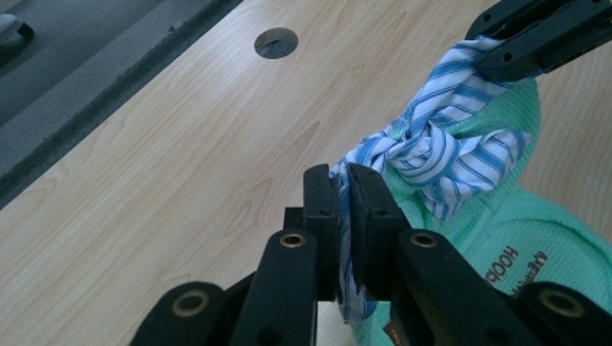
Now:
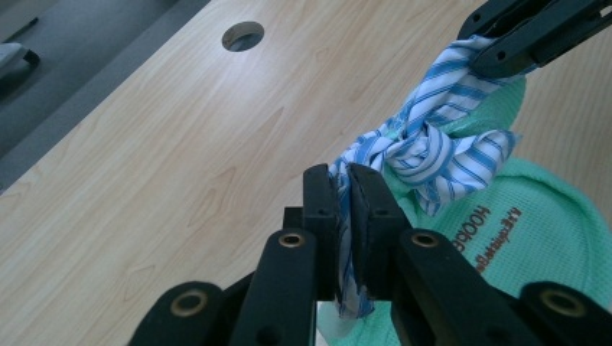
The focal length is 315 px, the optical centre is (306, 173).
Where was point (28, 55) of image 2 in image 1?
[22, 28]
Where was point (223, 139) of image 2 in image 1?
[258, 149]
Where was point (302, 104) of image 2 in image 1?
[338, 120]
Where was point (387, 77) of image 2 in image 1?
hidden
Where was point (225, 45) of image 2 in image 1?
[257, 50]
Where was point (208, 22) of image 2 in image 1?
[240, 24]
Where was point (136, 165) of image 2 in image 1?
[168, 168]
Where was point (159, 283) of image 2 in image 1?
hidden
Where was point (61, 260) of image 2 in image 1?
[92, 262]
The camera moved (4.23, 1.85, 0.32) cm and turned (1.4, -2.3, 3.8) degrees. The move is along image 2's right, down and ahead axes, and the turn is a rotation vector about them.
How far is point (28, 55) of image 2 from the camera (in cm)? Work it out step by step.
Match in image 1: (22, 28)
Lens distortion: small
Without the rotation = (22, 28) rotated by (-1.4, 2.3, -3.8) degrees = (39, 60)
Shift in x = 39 - 28 = 11 px
Pixels from centre = 39 - 306 = -267 px
Depth = (focal length · move right - pixels from centre · move ahead) / shift = (315 · 4.23 - (-267) · 0.32) / 11 = (1332.45 - (-85.44)) / 11 = 1417.89 / 11 = 128.9 cm
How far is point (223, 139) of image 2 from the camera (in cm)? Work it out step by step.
Match in image 1: (258, 149)
Lens distortion: small
Without the rotation = (258, 149) rotated by (-1.4, 2.3, -3.8) degrees = (270, 160)
Shift in x = 270 - 223 = 47 px
Pixels from centre = 270 - 306 = -36 px
Depth = (focal length · move right - pixels from centre · move ahead) / shift = (315 · 4.23 - (-36) · 0.32) / 47 = (1332.45 - (-11.52)) / 47 = 1343.97 / 47 = 28.6 cm
